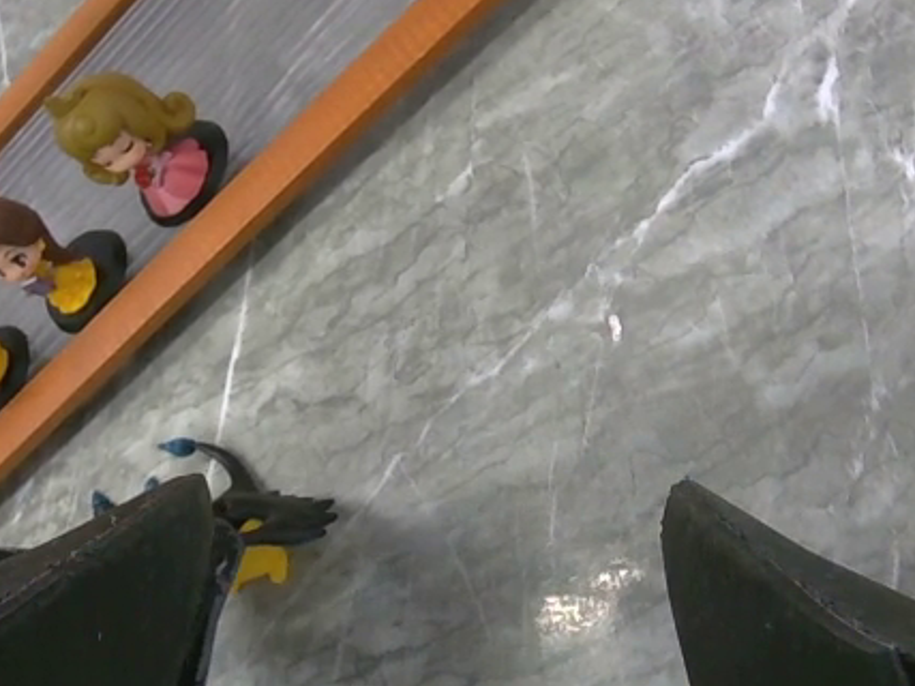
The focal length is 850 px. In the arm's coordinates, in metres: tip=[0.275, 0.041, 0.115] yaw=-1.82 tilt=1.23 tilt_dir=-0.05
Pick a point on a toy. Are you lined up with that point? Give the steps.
Toy: at (262, 519)
Going straight down, the gripper lands at: (631, 562)
Gap right in the picture ≈ -0.114 m
Gap up in the picture ≈ 0.016 m
Picture right, in the arm's axes = (cos(yaw), sin(yaw)) = (cos(-1.82), sin(-1.82)) = (-0.247, -0.969)
Picture up, in the arm's axes = (-sin(yaw), cos(yaw)) = (0.969, -0.247)
Move = gap right × picture right + gap up × picture up = -0.114 × (-0.247, -0.969) + 0.016 × (0.969, -0.247) = (0.044, 0.107) m
Goal = tip + move = (0.275, 0.041) + (0.044, 0.107) = (0.319, 0.148) m
Length of the move = √(0.044² + 0.107²) = 0.116 m
Lined up (within 0.02 m)? 0.116 ≥ 0.02, so no
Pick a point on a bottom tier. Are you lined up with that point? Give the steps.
Bottom tier: at (35, 187)
Going straight down, the gripper lands at: (631, 562)
Gap right in the picture ≈ -0.287 m
Gap up in the picture ≈ 0.194 m
Picture right, in the arm's axes = (cos(yaw), sin(yaw)) = (cos(-1.82), sin(-1.82)) = (-0.247, -0.969)
Picture up, in the arm's axes = (-sin(yaw), cos(yaw)) = (0.969, -0.247)
Move = gap right × picture right + gap up × picture up = -0.287 × (-0.247, -0.969) + 0.194 × (0.969, -0.247) = (0.259, 0.230) m
Goal = tip + move = (0.275, 0.041) + (0.259, 0.230) = (0.534, 0.271) m
Length of the move = √(0.259² + 0.230²) = 0.346 m
Lined up (within 0.02 m)? 0.346 ≥ 0.02, so no
